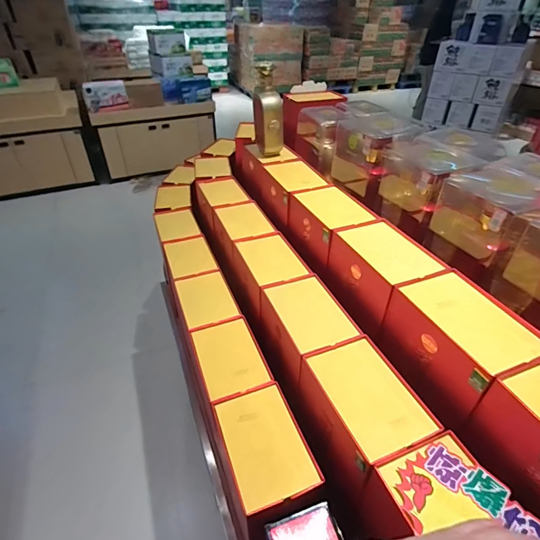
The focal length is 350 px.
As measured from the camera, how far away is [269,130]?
0.948 meters

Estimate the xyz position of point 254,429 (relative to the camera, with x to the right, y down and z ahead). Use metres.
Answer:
(-0.026, 0.263, 0.578)

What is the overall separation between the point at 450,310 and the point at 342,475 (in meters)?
0.283

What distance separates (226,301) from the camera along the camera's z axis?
912 millimetres

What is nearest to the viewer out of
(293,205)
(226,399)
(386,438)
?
(386,438)

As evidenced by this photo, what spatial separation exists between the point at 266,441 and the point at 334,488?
120 millimetres

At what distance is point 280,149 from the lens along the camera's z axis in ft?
3.300

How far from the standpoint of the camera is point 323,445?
535 mm

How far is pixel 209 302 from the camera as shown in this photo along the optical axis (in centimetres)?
90.9

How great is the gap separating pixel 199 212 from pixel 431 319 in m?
0.805

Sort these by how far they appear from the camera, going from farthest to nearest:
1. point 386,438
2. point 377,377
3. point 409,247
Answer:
point 409,247
point 377,377
point 386,438

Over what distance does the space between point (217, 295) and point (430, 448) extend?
23.52 inches

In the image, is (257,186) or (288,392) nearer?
(288,392)

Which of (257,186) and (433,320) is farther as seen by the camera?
(257,186)

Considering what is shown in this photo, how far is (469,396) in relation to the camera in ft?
1.496

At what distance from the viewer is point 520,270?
0.633m

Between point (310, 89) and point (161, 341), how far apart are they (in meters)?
1.436

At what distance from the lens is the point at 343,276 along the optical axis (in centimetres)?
68.5

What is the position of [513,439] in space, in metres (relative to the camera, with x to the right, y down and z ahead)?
(0.286, 0.199, 0.413)

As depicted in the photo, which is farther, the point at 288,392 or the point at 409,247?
the point at 409,247

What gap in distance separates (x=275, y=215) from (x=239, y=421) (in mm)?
515

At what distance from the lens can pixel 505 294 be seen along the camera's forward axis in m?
0.666

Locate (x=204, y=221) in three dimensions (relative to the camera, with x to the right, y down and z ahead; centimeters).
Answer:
(-20.3, -14.9, 107.6)
